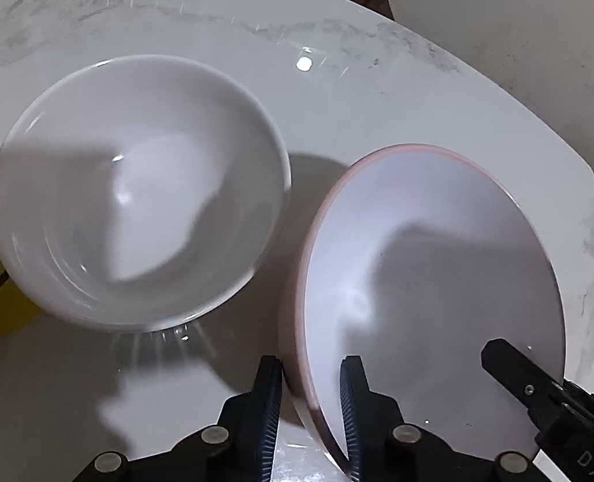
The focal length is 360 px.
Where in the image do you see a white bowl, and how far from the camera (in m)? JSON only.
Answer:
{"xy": [135, 208], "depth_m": 0.168}

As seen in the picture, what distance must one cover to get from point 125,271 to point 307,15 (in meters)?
0.26

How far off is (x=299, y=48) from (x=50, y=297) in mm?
247

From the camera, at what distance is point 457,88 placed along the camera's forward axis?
0.33 metres

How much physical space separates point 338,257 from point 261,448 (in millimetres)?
110

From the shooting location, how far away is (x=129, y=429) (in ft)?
0.43

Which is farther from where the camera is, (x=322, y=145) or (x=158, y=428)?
(x=322, y=145)

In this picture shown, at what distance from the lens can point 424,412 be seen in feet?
0.51

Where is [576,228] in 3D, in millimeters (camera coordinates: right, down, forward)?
(353, -26, 349)

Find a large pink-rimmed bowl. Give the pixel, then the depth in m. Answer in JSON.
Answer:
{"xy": [430, 283], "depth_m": 0.184}

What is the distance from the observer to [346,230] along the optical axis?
16.4cm

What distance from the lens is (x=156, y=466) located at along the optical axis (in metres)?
0.07

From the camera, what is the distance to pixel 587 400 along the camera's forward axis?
135 millimetres

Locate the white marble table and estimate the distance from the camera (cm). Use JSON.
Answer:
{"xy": [199, 40], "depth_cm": 22.1}

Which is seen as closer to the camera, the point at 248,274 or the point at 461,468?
the point at 461,468

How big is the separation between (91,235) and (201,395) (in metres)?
0.09

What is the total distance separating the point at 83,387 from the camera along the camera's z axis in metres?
0.13

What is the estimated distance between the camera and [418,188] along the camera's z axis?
16.1 cm

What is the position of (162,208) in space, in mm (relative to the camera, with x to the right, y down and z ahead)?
(-69, -18, 173)

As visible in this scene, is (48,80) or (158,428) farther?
(48,80)
